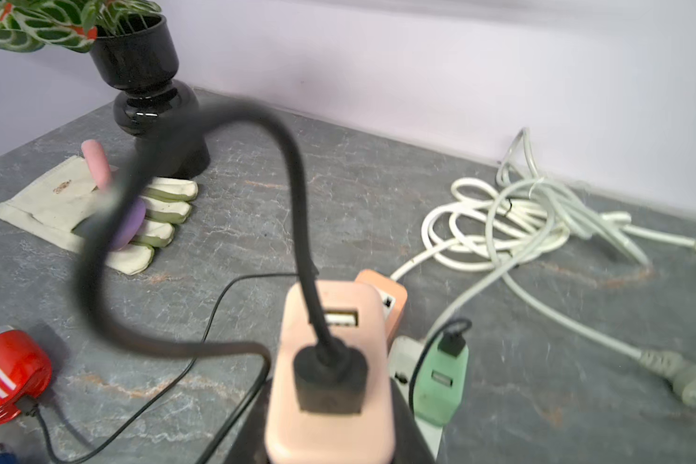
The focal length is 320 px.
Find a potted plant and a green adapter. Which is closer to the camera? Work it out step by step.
Potted plant: pixel (94, 17), depth ~ 27.4 cm
Green adapter: pixel (439, 381), depth ~ 19.3 cm
Compare the depths: 19.3 < 27.4
Closer to the camera: green adapter
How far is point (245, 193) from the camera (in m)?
0.435
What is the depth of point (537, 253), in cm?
34.1
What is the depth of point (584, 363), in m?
0.273
